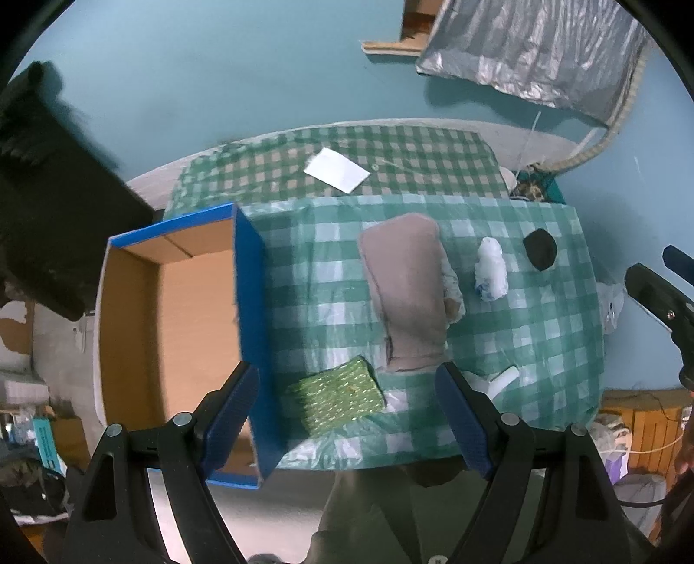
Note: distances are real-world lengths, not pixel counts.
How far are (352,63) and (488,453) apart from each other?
0.841m

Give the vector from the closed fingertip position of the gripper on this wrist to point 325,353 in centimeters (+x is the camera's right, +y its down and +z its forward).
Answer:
(-2.6, 4.4, 20.2)

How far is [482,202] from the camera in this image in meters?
0.384

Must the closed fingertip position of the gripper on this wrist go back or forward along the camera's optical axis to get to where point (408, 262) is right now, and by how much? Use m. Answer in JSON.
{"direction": "forward", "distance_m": 0.181}

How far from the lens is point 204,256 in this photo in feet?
1.211

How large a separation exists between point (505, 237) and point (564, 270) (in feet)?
0.455

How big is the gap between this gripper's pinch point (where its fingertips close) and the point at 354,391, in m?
0.202

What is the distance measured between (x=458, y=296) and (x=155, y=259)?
17.65 inches

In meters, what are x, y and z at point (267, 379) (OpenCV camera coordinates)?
(-0.094, 0.106, 0.300)

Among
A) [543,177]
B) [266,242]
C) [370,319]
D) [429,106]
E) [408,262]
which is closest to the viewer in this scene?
[408,262]

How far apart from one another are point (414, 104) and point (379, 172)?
0.286m

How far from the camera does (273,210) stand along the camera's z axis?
38.6 centimetres

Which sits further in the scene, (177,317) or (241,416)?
(177,317)

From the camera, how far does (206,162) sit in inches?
30.74

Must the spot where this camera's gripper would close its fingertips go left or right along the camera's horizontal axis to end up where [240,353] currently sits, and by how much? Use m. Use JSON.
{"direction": "left", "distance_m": 0.096}

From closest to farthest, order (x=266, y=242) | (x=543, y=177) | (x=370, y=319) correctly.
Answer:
1. (x=370, y=319)
2. (x=266, y=242)
3. (x=543, y=177)

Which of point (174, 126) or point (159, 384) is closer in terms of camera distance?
point (159, 384)

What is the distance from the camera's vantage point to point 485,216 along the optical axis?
14.87 inches

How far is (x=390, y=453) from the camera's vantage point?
0.972ft

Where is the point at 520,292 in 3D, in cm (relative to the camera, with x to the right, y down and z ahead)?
(26.9, 0.1, 34.6)

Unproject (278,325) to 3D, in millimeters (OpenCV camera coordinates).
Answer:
(-89, 44, 342)

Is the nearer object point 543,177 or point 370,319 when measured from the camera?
point 370,319

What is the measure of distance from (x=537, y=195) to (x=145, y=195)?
6.263 ft

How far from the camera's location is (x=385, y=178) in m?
0.778

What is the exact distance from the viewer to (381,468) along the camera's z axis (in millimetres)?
300

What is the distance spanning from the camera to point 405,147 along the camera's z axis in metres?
0.797

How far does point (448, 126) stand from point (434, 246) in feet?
2.570
